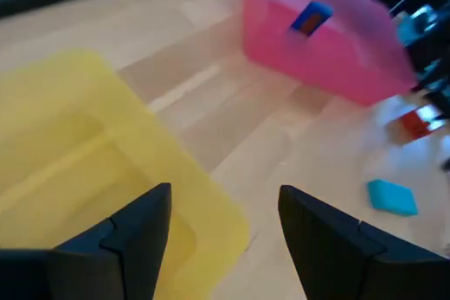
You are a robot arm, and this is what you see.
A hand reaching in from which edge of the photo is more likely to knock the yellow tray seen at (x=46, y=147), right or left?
Left
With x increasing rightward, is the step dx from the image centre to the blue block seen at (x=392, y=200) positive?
Yes
